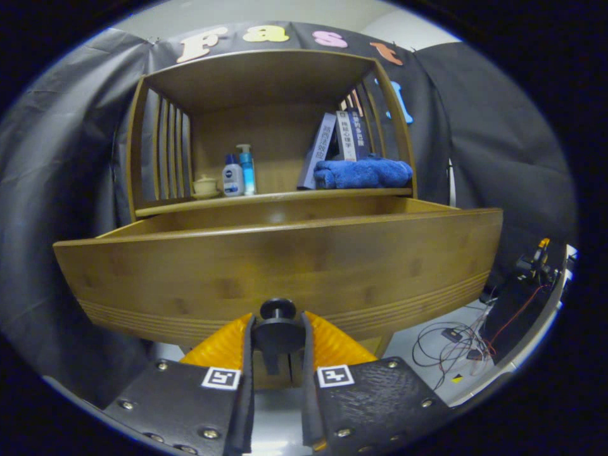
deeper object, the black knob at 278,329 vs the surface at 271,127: The surface at 271,127.
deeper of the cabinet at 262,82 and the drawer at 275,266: The cabinet.
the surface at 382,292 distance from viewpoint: 17 centimetres.
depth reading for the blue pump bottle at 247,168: 57 centimetres.
